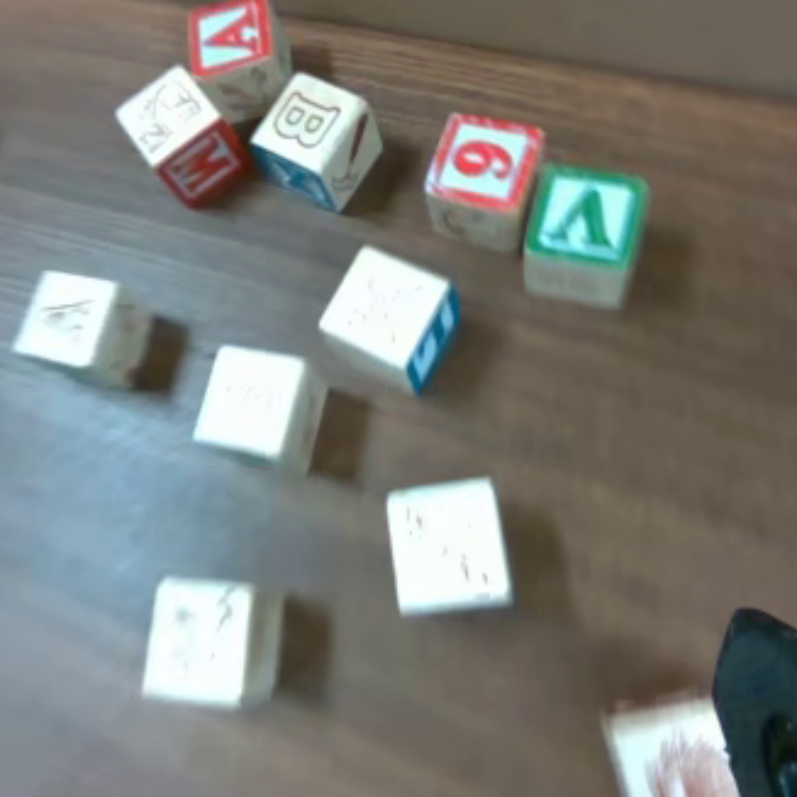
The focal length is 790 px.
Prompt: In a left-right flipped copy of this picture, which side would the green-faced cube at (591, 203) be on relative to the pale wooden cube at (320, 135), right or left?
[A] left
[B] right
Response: [A] left

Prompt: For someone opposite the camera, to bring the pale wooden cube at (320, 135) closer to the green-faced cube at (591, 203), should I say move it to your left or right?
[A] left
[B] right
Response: [A] left

